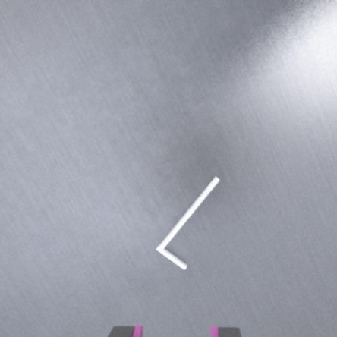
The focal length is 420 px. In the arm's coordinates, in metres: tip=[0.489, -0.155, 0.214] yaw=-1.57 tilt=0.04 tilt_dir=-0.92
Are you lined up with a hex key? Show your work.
Hex key: pixel (182, 222)
Going straight down, the gripper lands at: (188, 216)
Error right in the image ≈ -0.003 m
Error up in the image ≈ -0.004 m
Image right, in the arm's axes = (cos(yaw), sin(yaw)) = (cos(-1.57), sin(-1.57)) = (0.001, -1.000)
Image up, in the arm's axes = (-sin(yaw), cos(yaw)) = (1.000, 0.001)
Move = error right × image right + error up × image up = -0.003 × (0.001, -1.000) + (-0.004) × (1.000, 0.001) = (-0.004, 0.003) m
Target = tip + move = (0.489, -0.155) + (-0.004, 0.003) = (0.485, -0.152) m
Distance to move = √((-0.004)² + 0.003²) = 0.005 m
Lined up (within 0.02 m)? 0.005 < 0.02, so yes
